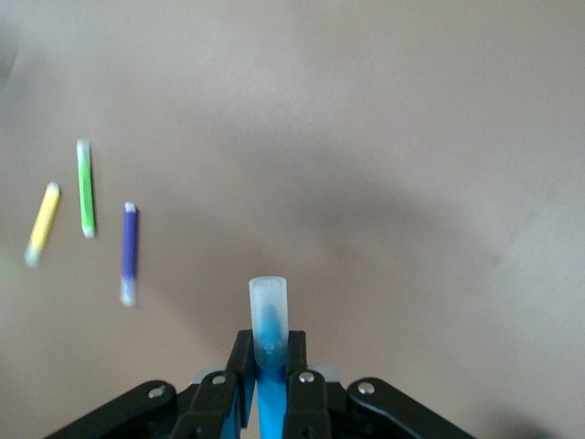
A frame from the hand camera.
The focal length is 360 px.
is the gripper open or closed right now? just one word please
closed
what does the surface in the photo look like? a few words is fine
plain, smooth and greyish beige
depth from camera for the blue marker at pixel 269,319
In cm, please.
14.1 cm.
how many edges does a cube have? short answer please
12 edges
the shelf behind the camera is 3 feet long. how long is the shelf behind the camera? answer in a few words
3 feet
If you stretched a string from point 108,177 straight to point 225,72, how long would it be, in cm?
22.9 cm.
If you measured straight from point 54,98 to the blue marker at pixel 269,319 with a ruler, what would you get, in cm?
59.4 cm.
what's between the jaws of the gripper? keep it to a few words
a light blue marker-like stick
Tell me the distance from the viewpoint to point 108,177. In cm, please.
50.0 cm.
